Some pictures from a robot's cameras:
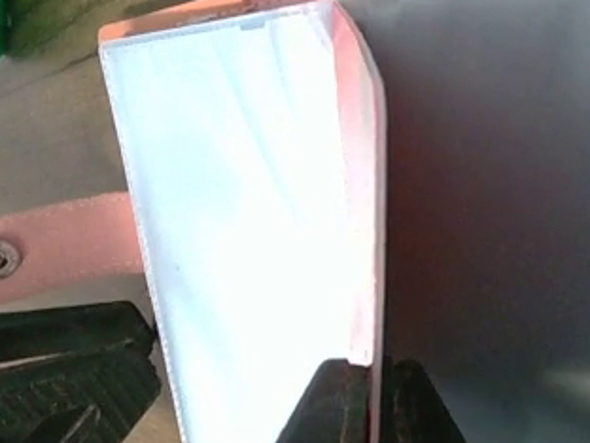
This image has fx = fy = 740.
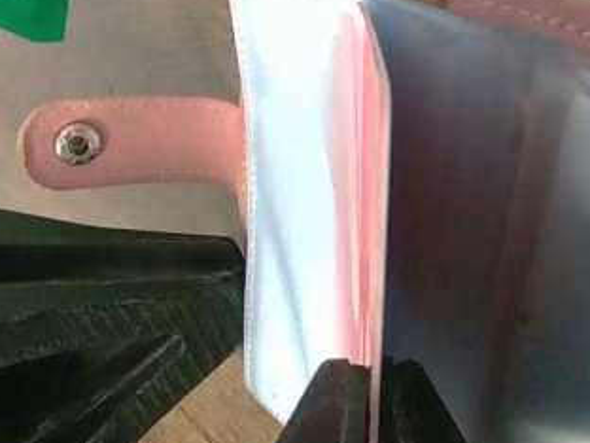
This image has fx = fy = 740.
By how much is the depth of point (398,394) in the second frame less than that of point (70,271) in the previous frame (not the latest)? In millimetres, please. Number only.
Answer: 102
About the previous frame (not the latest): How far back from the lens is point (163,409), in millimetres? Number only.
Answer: 218
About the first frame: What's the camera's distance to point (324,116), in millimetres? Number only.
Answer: 115
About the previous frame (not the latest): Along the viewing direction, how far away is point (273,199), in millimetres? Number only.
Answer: 131
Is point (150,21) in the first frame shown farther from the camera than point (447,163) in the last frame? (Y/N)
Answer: Y
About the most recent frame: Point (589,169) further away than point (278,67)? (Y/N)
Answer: N
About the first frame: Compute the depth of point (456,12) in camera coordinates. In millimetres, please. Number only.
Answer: 92
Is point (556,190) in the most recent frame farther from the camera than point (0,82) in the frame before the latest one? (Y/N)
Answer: N
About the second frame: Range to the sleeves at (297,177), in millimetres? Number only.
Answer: 131
